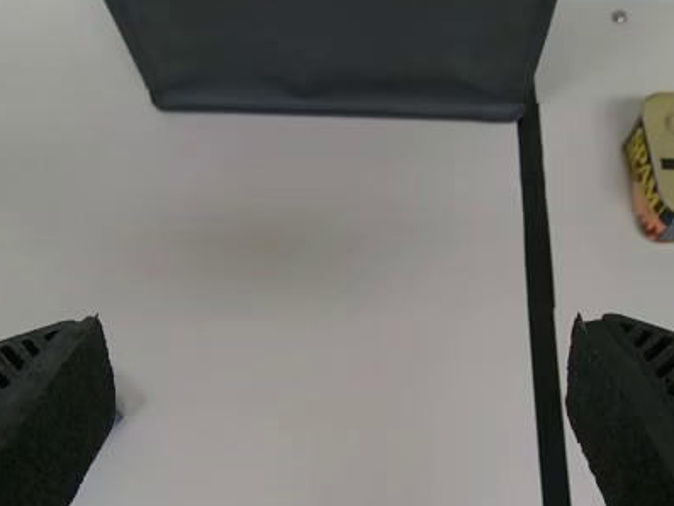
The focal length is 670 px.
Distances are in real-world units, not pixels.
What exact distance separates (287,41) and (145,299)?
0.207 meters

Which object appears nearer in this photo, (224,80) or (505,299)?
(505,299)

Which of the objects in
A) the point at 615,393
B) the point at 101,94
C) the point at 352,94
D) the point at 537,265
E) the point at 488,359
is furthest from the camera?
the point at 101,94

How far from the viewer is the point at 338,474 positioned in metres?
0.414

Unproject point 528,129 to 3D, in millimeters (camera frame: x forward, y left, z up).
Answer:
(526, -153, 98)

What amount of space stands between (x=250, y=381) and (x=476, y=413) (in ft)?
0.494

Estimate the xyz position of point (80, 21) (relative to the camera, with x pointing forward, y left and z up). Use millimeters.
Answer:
(603, 220, 199)

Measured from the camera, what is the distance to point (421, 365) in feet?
1.453

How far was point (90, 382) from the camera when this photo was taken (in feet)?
0.356

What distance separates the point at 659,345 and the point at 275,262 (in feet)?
1.306

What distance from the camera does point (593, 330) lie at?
0.340 ft

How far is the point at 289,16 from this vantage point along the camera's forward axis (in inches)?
18.20

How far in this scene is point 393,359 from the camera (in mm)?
446

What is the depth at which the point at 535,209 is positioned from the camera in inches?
19.38

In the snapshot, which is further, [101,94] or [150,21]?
[101,94]

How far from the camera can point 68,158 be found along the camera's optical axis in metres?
0.537

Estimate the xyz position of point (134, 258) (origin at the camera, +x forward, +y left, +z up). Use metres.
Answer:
(0.493, 0.145, -0.005)

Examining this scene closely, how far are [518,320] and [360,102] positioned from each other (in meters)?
0.209

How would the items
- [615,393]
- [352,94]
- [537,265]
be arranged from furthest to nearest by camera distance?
1. [352,94]
2. [537,265]
3. [615,393]

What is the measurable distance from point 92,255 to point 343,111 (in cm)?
21.8

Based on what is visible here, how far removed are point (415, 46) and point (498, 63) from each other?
63 millimetres

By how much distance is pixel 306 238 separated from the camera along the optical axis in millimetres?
492

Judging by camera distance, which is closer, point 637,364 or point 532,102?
point 637,364
